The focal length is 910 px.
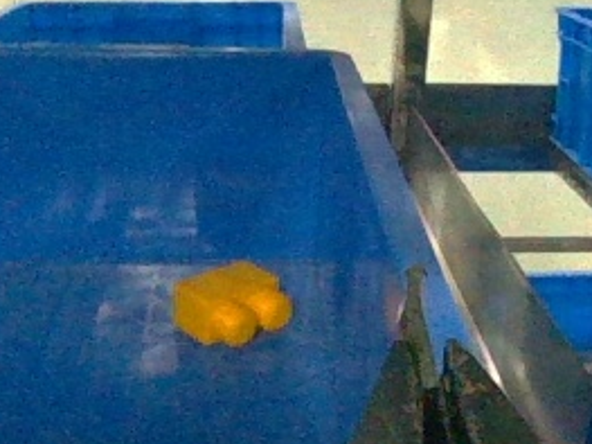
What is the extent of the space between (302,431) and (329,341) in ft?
0.204

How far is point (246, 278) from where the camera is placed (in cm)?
63.0

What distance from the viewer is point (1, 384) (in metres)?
0.573

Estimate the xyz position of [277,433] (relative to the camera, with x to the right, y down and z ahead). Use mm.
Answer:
(-10, 120, 524)

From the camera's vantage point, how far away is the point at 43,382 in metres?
0.575

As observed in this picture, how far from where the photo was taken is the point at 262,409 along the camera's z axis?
54.6 centimetres

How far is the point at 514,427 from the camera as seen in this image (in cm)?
8.3

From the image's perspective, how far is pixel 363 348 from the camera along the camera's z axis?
16.69 inches

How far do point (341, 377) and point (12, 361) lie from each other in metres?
0.225

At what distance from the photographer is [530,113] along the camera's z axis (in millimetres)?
1124

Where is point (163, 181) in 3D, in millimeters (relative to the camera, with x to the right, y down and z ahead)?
(-100, -31, 690)

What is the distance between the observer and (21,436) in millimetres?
529

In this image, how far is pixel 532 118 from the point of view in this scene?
3.693 ft

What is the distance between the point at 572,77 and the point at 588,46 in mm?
61

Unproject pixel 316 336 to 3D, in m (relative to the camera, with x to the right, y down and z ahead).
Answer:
(0.014, 0.075, 0.604)
